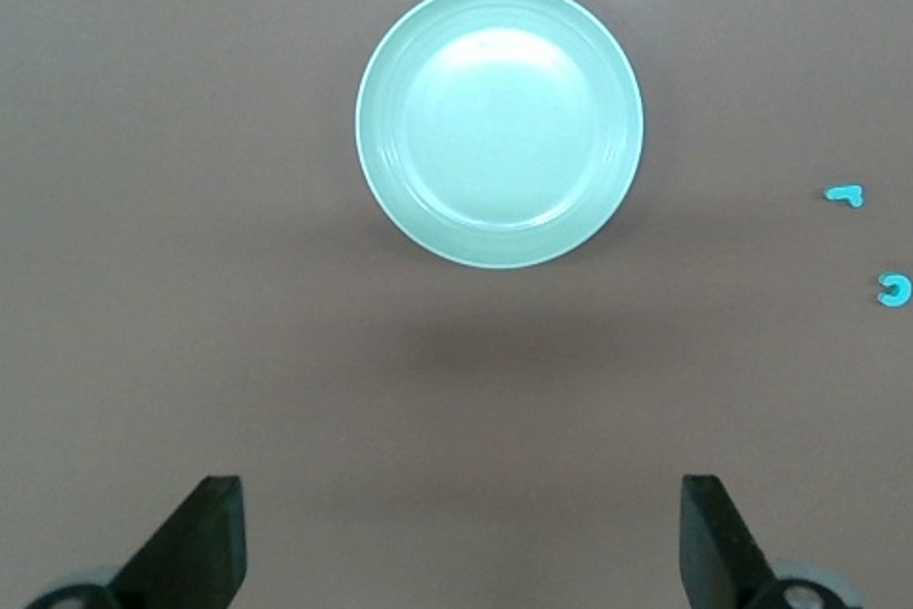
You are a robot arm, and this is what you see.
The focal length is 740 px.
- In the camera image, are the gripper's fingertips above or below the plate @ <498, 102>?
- below
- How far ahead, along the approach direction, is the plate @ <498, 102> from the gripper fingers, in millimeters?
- 372 millimeters
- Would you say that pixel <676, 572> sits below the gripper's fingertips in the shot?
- yes
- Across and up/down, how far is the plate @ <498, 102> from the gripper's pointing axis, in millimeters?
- 1 millimeter to the right, then 107 millimeters up
